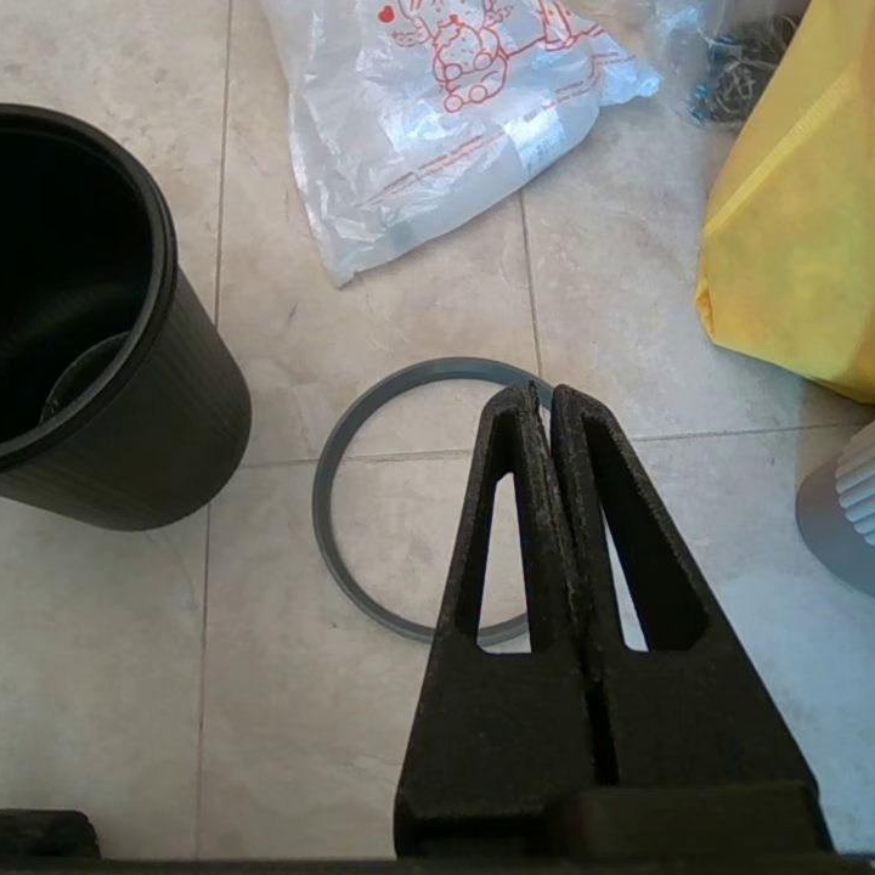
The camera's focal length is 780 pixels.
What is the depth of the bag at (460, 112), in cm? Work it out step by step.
Actual size ≈ 36.2 cm
Endpoints: (290, 144), (656, 77)
Size in the image = √((656 - 290)² + (144 - 77)²) = 372 px
Depth = focal length · actual size / size in the image = 780 · 36.2 / 372 = 75.9 cm
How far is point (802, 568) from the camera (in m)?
0.67
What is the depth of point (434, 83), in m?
0.71
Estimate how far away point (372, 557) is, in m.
0.68
